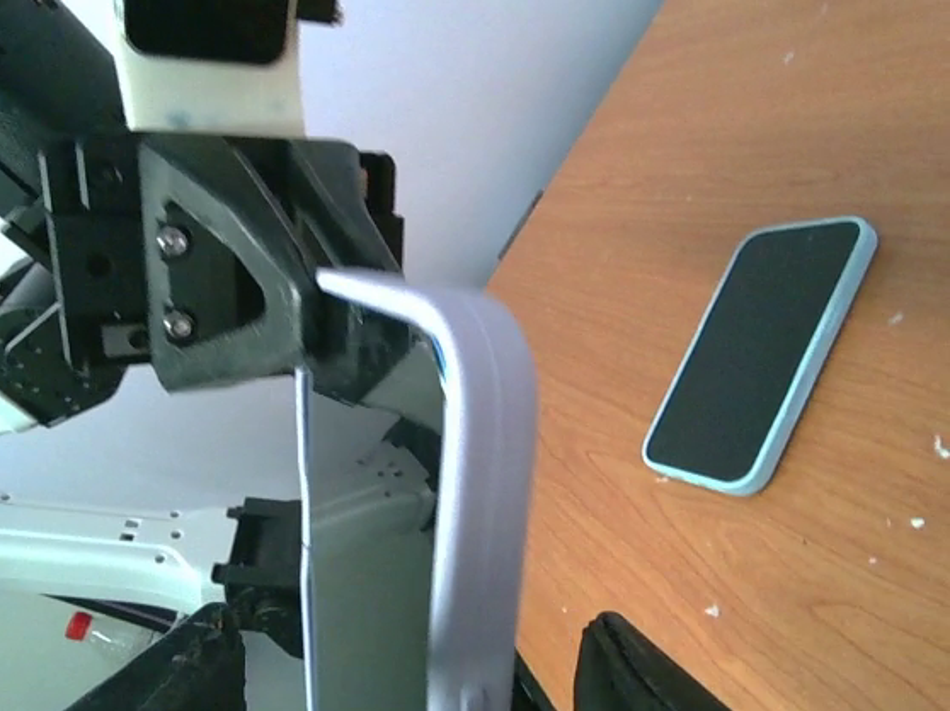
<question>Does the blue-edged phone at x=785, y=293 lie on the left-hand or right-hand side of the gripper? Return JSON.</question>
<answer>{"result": "right"}</answer>
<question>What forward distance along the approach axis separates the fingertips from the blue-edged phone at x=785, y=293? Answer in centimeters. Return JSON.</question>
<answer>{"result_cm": 25.9}</answer>
